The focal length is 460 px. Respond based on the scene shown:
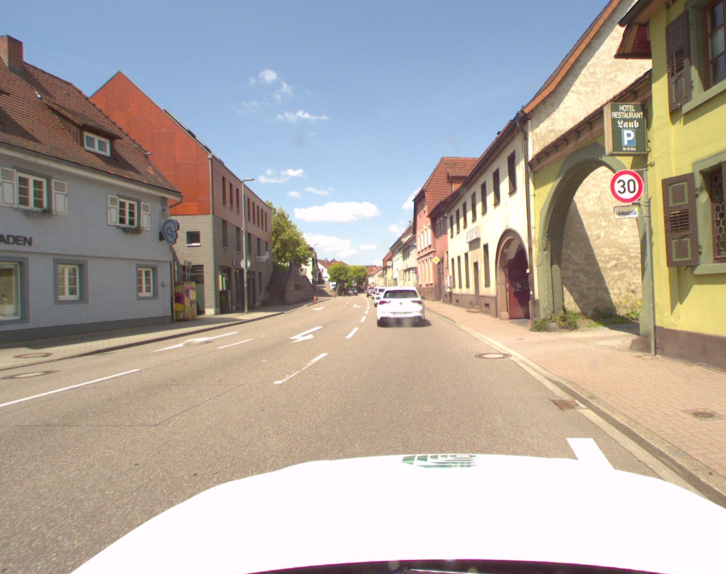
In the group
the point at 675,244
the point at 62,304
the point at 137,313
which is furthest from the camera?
the point at 137,313

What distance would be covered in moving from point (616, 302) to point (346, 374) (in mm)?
8896

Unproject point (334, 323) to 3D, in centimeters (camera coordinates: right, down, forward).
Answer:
(-98, 143, 1871)

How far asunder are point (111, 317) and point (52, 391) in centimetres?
1186

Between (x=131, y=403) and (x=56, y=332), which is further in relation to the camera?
(x=56, y=332)

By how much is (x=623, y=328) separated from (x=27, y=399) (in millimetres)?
12311

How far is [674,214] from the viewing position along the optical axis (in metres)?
6.70

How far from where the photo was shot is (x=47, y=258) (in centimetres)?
1682

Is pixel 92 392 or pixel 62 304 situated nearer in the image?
pixel 92 392

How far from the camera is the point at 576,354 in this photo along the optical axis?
27.0 feet

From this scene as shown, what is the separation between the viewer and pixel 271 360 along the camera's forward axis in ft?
31.9

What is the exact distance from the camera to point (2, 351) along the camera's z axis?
46.2 ft

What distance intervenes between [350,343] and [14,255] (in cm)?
1110

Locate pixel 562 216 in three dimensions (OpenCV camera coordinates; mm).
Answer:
(5569, -1935, 11984)

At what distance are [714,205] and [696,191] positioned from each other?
32cm

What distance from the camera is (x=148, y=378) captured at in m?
8.63

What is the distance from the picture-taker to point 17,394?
8.13m

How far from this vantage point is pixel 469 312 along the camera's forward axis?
2069 cm

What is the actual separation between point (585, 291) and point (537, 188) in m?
3.36

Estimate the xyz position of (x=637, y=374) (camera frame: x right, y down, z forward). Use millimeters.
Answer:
(3918, 1230, 6003)

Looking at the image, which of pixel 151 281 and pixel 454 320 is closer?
pixel 454 320

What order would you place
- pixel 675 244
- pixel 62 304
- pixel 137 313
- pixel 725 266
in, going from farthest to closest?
pixel 137 313, pixel 62 304, pixel 675 244, pixel 725 266

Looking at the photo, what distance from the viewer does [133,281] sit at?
20.1 meters
